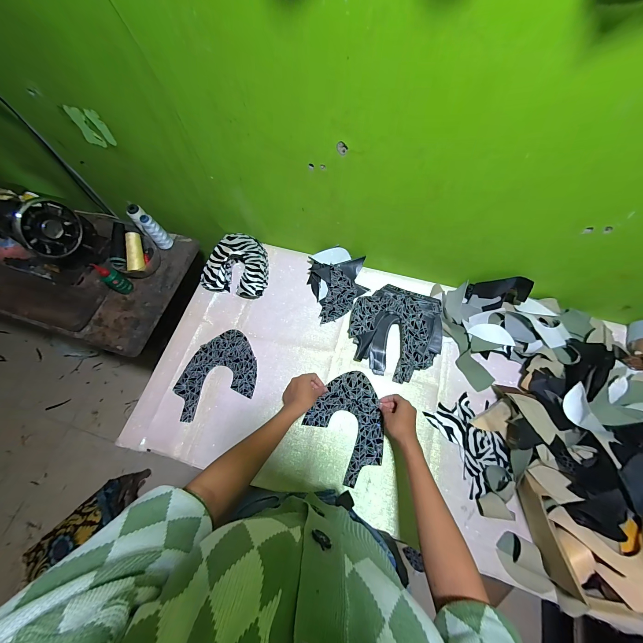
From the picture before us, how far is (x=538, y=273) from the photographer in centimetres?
62.7

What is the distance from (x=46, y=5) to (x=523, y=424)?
3.664ft

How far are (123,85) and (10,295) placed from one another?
2.623 feet

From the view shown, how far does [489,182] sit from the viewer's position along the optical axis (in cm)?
46.8

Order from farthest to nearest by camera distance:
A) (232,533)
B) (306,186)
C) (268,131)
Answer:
(306,186), (268,131), (232,533)

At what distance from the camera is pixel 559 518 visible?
0.493 metres

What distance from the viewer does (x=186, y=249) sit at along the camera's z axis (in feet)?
2.790

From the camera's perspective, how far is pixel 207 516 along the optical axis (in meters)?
0.318

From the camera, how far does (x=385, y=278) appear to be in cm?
76.6

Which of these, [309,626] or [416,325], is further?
[416,325]

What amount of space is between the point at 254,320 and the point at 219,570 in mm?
585

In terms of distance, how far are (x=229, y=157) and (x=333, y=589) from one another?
706mm

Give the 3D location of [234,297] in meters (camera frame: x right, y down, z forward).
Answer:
(-0.246, -0.067, 0.764)

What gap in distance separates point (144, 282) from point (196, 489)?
66.6 centimetres

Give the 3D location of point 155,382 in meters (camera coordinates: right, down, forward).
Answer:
(-0.417, 0.152, 0.678)

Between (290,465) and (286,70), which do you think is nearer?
(286,70)

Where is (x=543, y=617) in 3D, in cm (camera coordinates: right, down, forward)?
(84.6, 112.8, 103.1)

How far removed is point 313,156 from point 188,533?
599 millimetres

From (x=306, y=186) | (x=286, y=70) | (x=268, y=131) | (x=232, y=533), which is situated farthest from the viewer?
(x=306, y=186)

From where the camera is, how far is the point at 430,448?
60.2 cm

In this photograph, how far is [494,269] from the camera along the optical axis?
653mm

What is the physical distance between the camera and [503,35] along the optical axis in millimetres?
310
